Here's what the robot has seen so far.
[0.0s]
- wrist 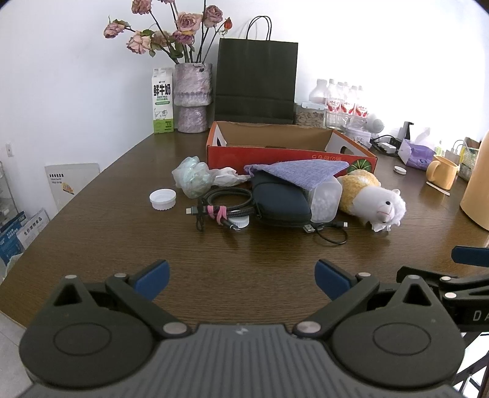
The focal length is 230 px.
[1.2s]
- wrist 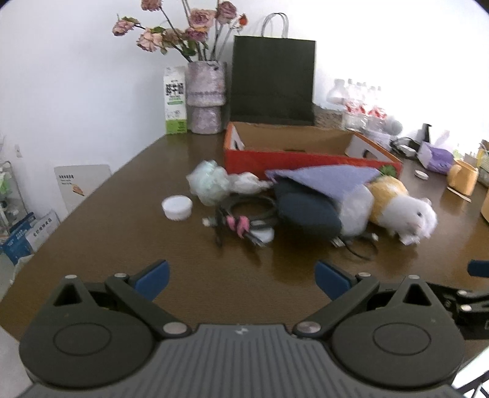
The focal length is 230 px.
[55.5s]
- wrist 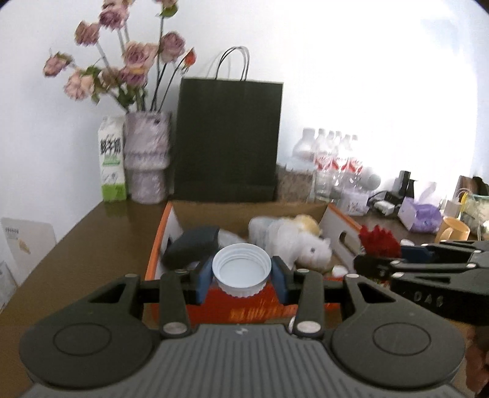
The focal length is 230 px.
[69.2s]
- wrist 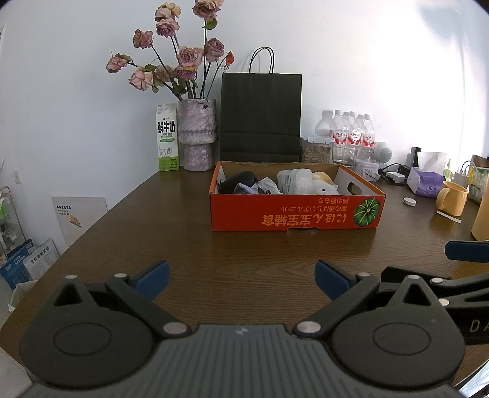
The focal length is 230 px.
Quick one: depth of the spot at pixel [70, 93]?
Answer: 73.9 centimeters
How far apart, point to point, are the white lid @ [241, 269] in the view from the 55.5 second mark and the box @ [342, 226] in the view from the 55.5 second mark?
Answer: 32.9 centimeters
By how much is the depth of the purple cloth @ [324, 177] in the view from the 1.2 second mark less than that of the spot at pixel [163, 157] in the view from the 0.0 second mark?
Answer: 26.0 centimeters
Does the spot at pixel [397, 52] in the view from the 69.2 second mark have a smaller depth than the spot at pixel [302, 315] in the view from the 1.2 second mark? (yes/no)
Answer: no
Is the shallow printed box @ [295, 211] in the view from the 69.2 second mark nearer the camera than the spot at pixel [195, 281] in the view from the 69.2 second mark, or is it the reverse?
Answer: the spot at pixel [195, 281] in the view from the 69.2 second mark
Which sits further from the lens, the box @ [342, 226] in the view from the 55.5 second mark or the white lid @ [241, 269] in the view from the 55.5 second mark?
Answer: the box
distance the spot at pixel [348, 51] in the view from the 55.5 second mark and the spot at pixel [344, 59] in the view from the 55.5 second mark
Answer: 3.8 centimeters
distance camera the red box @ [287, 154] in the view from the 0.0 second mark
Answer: 37.9 centimeters
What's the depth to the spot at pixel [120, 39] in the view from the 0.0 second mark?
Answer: 63.0 centimeters
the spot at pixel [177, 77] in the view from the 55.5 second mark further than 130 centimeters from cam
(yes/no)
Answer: no
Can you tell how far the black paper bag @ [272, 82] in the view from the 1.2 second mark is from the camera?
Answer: 61.6 centimeters
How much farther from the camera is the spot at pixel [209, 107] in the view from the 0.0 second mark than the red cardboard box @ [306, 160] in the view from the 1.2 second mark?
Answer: 38.7 centimeters
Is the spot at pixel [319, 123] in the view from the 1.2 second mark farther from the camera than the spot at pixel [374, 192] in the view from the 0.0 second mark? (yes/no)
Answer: yes
